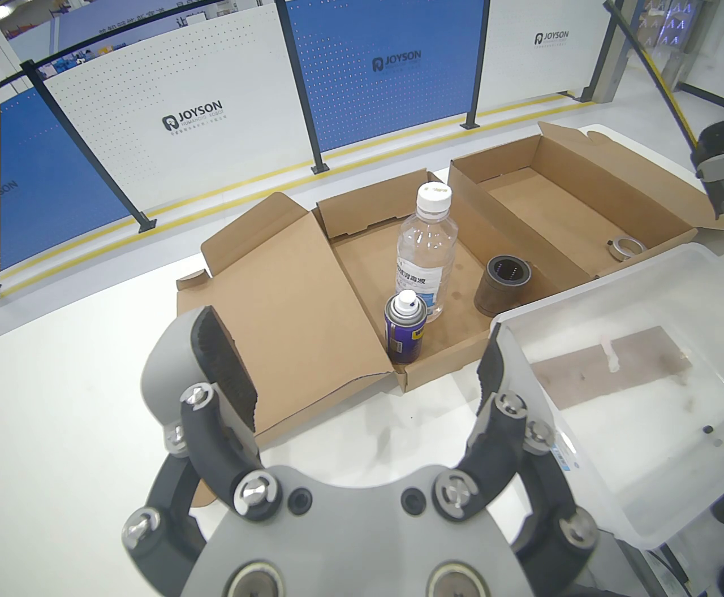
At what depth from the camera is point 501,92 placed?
2.305m

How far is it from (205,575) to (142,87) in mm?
2413

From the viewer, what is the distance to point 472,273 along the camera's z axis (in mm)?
412

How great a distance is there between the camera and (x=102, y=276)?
1.836 meters

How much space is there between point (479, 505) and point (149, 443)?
0.411 metres

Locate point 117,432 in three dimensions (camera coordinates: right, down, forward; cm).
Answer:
(-31.4, 16.0, 33.6)

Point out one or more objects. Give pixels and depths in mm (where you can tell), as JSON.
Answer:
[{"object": "dark sleeve", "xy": [503, 283], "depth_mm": 312}, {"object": "spray can", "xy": [404, 327], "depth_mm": 270}, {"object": "metal ring", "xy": [622, 247]}, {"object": "water bottle", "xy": [427, 248]}]

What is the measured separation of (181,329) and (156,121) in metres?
2.382

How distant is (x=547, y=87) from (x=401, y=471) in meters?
3.577

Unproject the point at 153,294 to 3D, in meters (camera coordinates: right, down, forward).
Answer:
(-0.362, -0.028, 0.469)

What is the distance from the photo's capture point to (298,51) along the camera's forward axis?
5.512ft

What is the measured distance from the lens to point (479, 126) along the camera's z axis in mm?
2350

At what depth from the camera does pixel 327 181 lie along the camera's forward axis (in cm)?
213.5

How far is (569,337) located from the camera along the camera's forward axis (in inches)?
13.26

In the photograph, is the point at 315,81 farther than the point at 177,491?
Yes

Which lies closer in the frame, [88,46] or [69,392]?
[69,392]

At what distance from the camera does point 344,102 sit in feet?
6.559

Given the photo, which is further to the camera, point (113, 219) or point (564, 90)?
point (564, 90)
